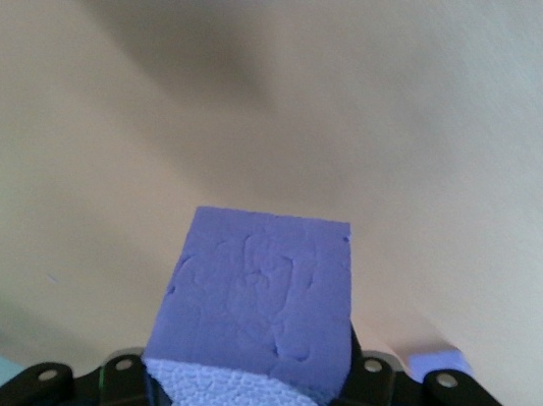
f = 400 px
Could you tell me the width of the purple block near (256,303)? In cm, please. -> Best guess: 5.7 cm.
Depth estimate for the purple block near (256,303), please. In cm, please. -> Around 12.0 cm.
